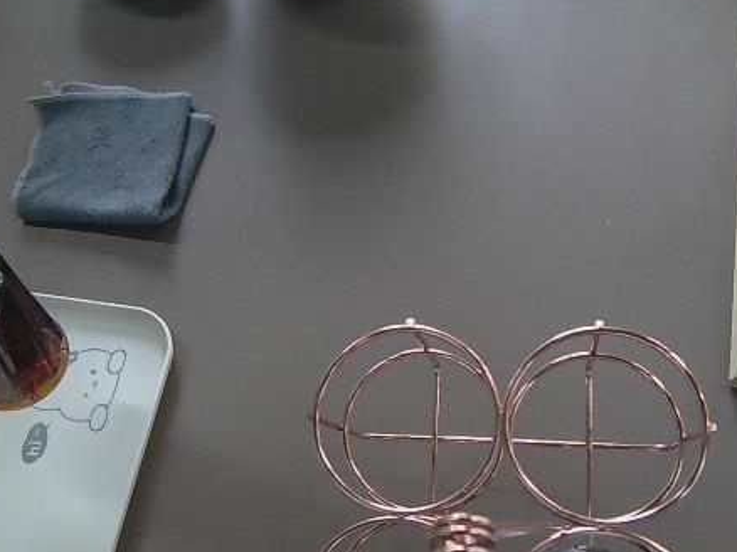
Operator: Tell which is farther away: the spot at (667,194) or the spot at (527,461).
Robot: The spot at (667,194)
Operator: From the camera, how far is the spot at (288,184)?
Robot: Approx. 60.5 centimeters
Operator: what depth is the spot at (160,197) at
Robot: Approx. 58.6 centimeters
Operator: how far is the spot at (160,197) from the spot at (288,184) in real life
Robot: Approx. 9.5 centimeters
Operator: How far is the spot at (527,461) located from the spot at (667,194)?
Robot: Approx. 22.9 centimeters
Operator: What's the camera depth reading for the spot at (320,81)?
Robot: Approx. 64.9 centimeters
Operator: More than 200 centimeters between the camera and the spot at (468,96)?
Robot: No
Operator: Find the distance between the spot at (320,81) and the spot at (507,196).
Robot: Approx. 18.4 centimeters
